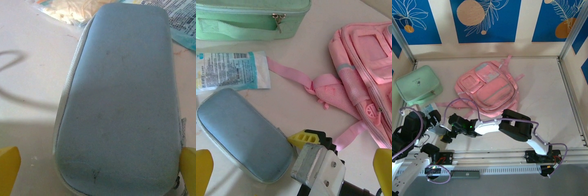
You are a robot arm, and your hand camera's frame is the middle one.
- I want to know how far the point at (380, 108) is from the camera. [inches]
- It's about 13.7 in away.
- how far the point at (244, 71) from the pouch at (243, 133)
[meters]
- Somewhere around 0.123 m.
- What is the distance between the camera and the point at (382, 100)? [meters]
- That's 0.350 m.
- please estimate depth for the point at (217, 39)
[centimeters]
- Looks like 32.2 cm.
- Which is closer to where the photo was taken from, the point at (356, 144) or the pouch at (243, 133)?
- The closer one is the pouch at (243, 133).
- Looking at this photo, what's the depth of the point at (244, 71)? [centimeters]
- Maybe 31.2 cm.
